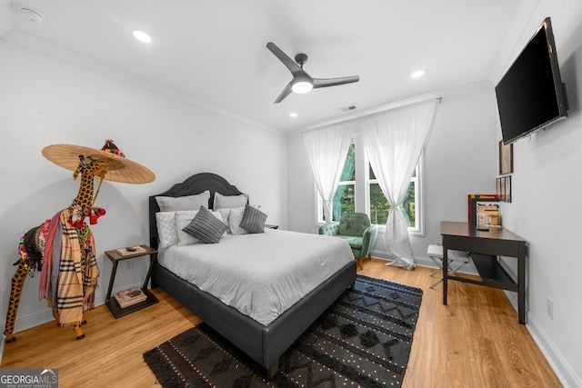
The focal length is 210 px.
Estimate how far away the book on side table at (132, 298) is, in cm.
239.3
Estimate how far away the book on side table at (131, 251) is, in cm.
245.3
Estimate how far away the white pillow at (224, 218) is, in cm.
317.4
